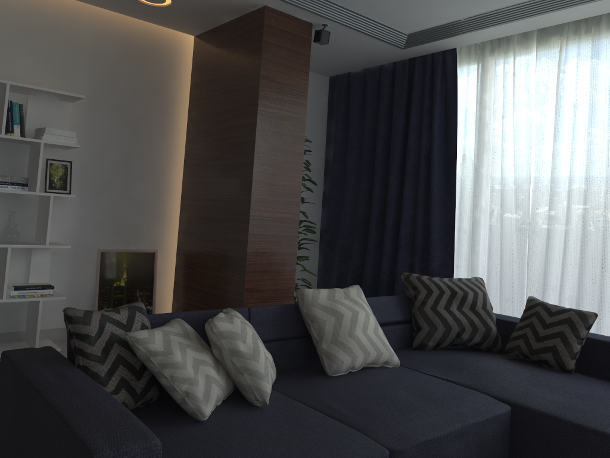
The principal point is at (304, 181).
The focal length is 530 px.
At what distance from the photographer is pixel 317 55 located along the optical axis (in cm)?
489

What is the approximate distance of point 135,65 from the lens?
4.36 metres

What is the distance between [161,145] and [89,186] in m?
0.69

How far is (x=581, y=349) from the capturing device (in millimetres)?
2944

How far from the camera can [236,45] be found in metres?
4.03

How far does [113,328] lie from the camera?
1.91 metres

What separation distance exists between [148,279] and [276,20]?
234 cm

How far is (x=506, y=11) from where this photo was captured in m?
3.59

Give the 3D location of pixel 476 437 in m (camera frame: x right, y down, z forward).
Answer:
(0.69, 1.02, 2.11)

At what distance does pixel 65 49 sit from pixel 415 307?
3161 millimetres

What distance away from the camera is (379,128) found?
4.97 metres

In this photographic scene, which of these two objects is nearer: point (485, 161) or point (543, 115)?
point (543, 115)

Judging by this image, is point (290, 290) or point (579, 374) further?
point (290, 290)

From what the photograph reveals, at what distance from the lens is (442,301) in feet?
10.7

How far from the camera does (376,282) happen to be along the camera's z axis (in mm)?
4922

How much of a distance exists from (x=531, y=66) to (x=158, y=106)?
3.02 metres

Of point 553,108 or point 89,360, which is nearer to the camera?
point 89,360

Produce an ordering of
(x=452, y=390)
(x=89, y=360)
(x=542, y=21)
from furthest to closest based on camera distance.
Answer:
(x=542, y=21), (x=452, y=390), (x=89, y=360)

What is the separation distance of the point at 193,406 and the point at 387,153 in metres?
3.51

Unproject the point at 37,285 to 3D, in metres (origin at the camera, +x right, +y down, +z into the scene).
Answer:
(-1.87, 0.72, 3.68)

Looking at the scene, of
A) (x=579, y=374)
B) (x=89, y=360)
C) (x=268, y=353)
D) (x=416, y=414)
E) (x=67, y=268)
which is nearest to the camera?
(x=89, y=360)

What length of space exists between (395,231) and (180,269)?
6.30ft

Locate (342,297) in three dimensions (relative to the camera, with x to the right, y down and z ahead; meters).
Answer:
(0.19, 0.60, 2.75)
